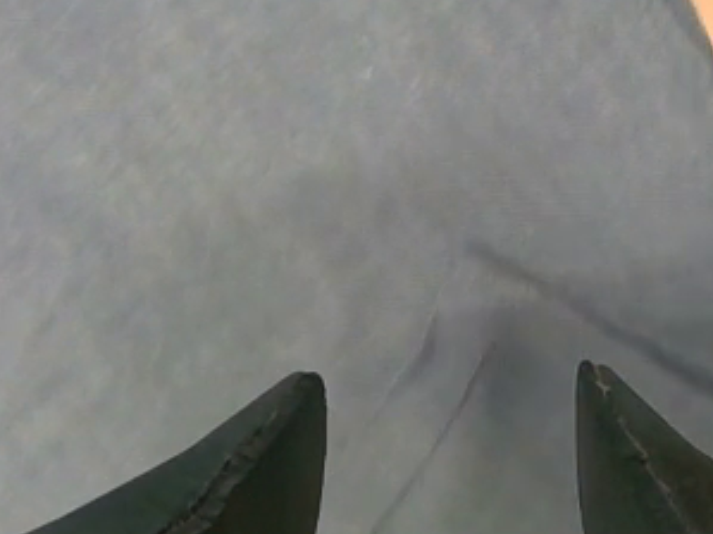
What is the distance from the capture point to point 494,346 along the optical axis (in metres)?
0.20

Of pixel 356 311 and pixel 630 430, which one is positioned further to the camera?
pixel 356 311

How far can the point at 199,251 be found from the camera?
21.0 centimetres

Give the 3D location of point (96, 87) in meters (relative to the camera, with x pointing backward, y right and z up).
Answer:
(-0.214, -0.056, 0.039)

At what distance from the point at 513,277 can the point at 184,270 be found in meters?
0.07

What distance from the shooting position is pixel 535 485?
19.0 centimetres

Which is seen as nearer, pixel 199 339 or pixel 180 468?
pixel 180 468

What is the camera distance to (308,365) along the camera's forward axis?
20.4cm

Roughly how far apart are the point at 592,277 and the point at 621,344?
0.01 m

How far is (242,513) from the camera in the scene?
0.10 metres

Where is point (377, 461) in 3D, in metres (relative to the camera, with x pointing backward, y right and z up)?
(-0.199, 0.005, -0.041)

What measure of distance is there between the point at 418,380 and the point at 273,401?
71 mm

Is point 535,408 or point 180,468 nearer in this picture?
point 180,468

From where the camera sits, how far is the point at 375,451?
0.20m

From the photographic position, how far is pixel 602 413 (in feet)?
0.39

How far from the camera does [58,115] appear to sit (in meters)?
0.22

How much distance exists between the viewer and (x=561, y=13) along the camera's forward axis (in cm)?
19.3

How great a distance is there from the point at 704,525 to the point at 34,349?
0.17 metres

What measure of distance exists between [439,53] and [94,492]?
122mm

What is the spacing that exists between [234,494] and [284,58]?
12.6 centimetres

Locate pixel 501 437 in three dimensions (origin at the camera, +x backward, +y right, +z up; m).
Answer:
(-0.193, 0.030, -0.035)
